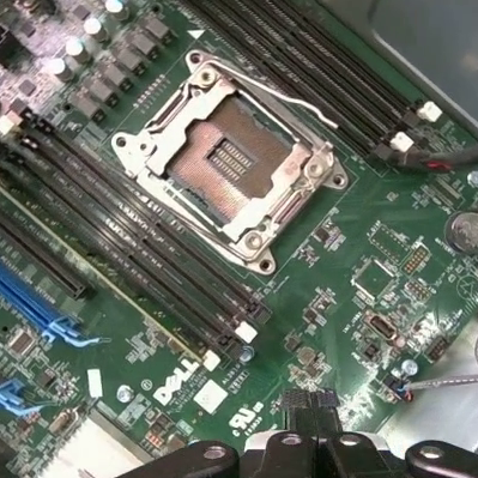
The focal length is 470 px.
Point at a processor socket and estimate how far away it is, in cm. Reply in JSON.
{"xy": [224, 155], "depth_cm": 23.5}
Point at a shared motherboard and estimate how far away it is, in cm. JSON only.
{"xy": [165, 231], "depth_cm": 22.9}
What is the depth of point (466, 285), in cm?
24.0
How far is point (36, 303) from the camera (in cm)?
22.2
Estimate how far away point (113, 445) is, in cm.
22.1
